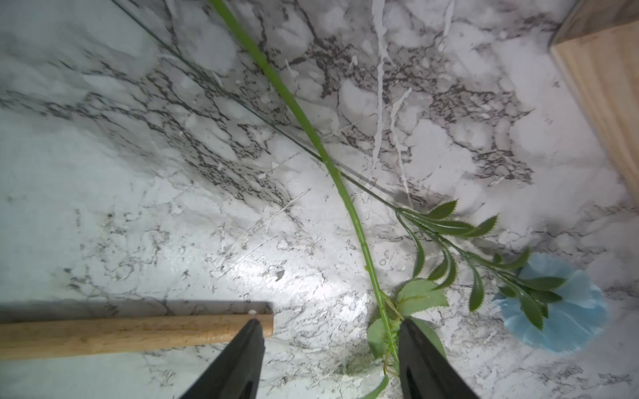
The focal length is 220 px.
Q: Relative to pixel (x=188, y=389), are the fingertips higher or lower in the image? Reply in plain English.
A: The fingertips are higher in the image.
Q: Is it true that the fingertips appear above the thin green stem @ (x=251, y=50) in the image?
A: No.
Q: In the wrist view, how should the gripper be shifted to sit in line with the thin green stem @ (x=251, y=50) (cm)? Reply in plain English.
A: 3.8 cm to the left and 10.2 cm up should do it.
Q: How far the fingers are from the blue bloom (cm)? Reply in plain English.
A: 20.5 cm.
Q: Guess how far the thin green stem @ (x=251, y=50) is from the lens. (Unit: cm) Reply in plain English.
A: It's about 11.2 cm away.
